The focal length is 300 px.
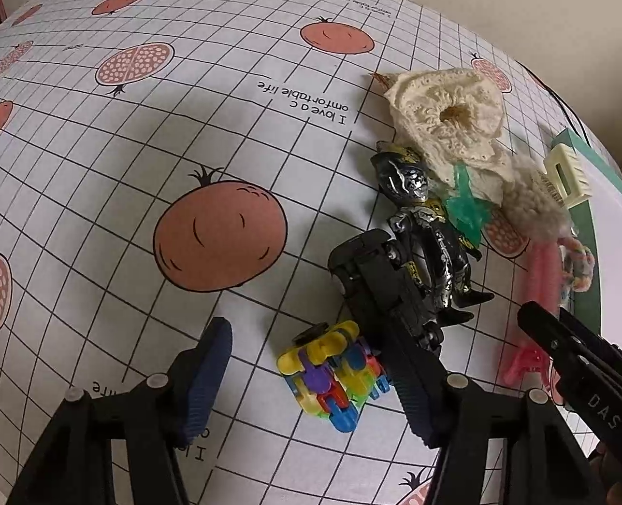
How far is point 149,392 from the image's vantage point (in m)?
0.064

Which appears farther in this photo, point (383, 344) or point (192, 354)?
point (383, 344)

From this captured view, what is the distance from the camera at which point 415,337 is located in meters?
0.125

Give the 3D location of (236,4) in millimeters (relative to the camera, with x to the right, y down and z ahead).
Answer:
(-75, -257, 220)

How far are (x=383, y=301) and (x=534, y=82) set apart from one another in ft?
1.448

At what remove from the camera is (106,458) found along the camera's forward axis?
0.154ft

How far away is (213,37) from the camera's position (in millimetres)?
196

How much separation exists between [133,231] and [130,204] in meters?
0.017

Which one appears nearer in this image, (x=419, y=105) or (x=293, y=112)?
(x=419, y=105)

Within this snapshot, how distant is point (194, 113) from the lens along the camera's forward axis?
0.168m

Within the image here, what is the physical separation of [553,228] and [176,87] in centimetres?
28.5

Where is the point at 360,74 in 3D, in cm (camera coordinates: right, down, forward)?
(4.1, -14.3, 20.6)

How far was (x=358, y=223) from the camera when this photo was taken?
16.4 centimetres

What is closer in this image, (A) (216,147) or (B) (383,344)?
(B) (383,344)

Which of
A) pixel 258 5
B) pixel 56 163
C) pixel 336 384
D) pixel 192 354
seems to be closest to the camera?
pixel 192 354

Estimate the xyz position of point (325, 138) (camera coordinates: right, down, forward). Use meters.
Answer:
(0.009, -0.072, 0.178)

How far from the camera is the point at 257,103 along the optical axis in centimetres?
17.8

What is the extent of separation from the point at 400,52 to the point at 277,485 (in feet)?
1.138

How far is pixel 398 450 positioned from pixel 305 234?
0.425 feet

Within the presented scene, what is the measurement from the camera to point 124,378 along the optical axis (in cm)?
11.7

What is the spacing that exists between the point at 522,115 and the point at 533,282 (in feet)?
0.706

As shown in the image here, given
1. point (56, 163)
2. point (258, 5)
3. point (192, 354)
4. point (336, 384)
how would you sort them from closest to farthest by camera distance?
point (192, 354) < point (336, 384) < point (56, 163) < point (258, 5)

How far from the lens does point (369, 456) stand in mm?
126
